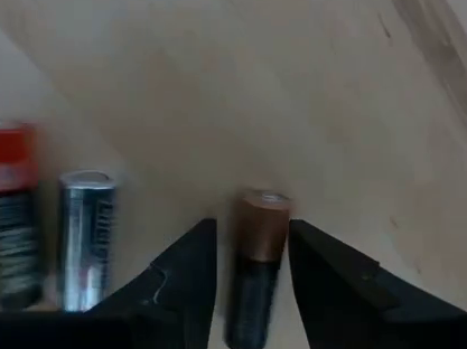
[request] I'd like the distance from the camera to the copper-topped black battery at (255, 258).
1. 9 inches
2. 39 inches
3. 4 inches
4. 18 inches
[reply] 3
